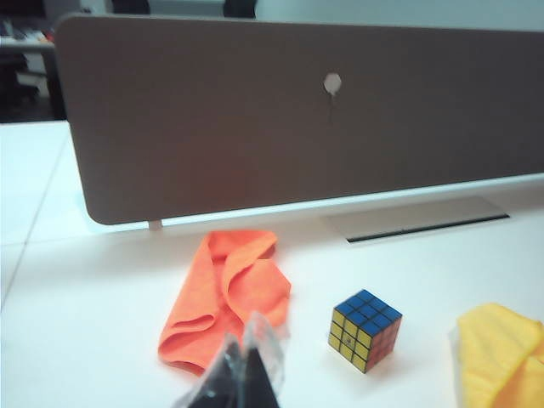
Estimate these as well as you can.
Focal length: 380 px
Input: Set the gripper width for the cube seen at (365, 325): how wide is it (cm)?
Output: Maybe 8.6 centimeters.
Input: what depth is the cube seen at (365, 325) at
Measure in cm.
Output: 43.2 centimeters, roughly.
